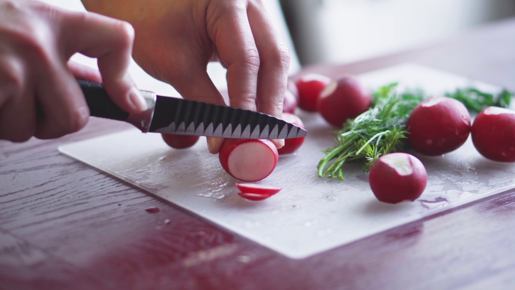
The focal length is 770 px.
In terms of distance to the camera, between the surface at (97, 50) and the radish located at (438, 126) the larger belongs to the radish located at (438, 126).
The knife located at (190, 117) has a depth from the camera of 48.5 centimetres.
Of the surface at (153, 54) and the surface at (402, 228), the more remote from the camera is the surface at (153, 54).
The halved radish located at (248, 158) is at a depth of 50.2 centimetres.
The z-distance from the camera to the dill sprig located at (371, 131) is 54.5 centimetres.
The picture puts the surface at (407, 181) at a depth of 46.2 centimetres.
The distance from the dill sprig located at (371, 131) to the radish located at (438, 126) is 4.7 centimetres.
